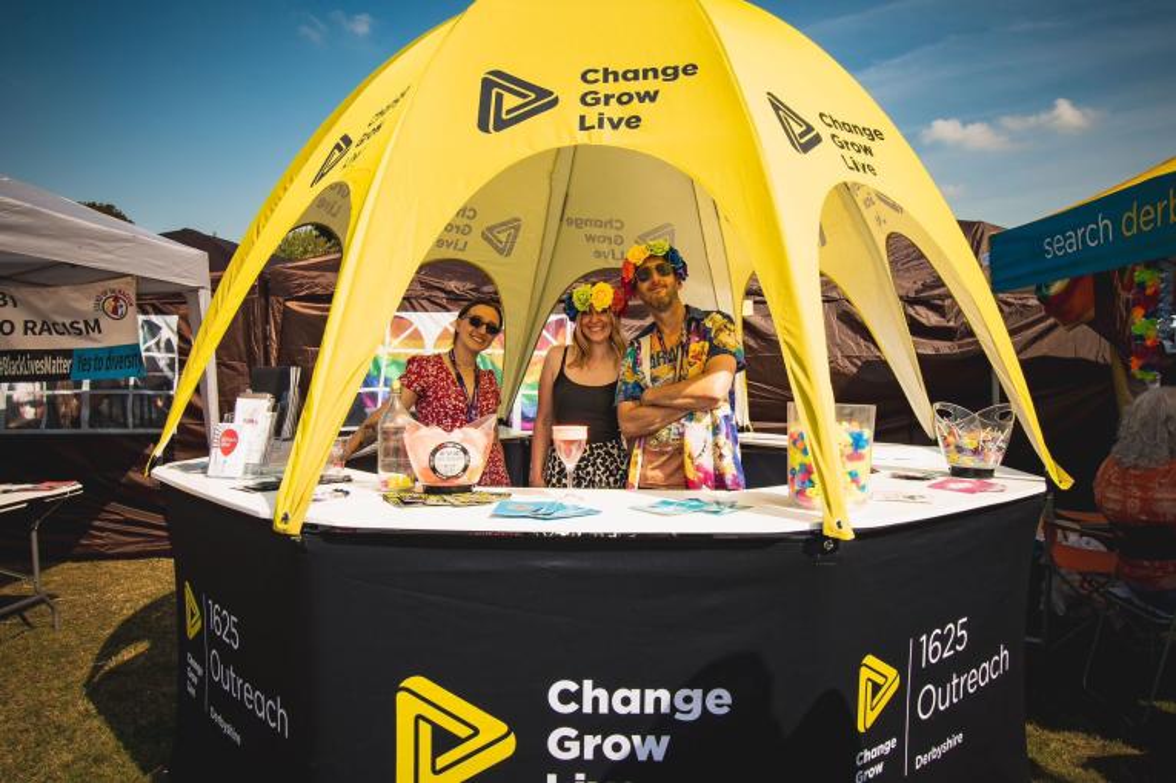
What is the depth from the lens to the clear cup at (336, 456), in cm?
278.1
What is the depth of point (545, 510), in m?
2.07
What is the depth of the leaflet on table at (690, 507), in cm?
212.3
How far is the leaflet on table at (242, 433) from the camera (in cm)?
274.2
